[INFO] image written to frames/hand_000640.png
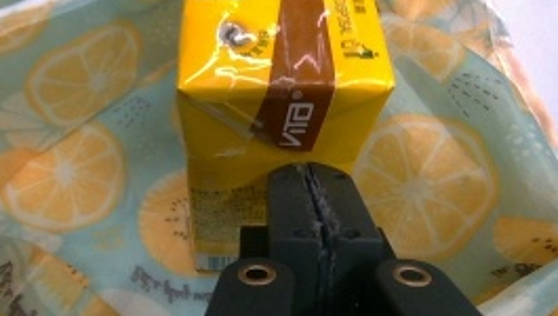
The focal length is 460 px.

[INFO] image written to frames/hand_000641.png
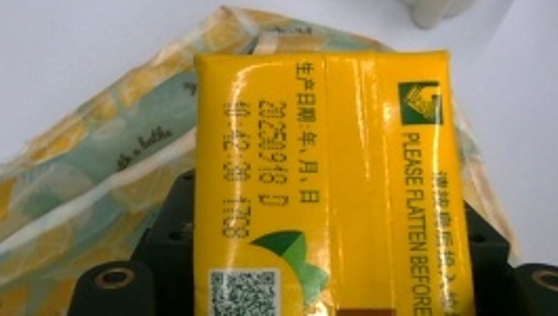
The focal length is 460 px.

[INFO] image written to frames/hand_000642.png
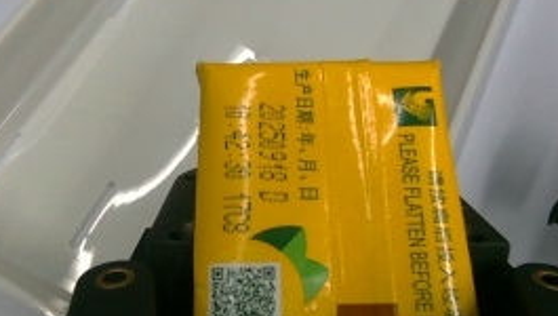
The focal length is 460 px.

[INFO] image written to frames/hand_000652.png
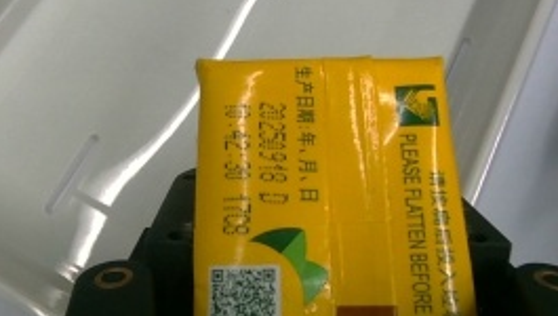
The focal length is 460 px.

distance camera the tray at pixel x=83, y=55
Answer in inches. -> 8
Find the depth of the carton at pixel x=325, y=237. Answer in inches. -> 3
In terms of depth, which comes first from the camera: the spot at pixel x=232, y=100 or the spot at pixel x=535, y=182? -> spot at pixel x=232, y=100
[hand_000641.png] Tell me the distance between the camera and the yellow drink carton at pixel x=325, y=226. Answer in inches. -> 3
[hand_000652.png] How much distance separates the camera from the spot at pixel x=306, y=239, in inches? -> 3
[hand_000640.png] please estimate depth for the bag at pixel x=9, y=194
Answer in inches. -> 7
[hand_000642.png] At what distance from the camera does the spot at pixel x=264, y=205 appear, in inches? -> 3
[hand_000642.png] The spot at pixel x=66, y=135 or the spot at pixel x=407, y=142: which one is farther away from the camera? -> spot at pixel x=66, y=135
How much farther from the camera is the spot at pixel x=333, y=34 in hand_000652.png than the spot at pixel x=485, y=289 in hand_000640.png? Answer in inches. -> 3
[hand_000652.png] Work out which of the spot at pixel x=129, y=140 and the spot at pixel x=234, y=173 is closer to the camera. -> spot at pixel x=234, y=173
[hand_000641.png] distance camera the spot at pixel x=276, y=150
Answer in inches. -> 3
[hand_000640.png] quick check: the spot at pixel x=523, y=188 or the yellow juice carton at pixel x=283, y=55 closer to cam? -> yellow juice carton at pixel x=283, y=55
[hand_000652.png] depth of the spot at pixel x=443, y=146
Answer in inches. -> 3
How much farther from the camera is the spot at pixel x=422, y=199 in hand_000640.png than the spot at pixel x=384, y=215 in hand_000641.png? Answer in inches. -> 3
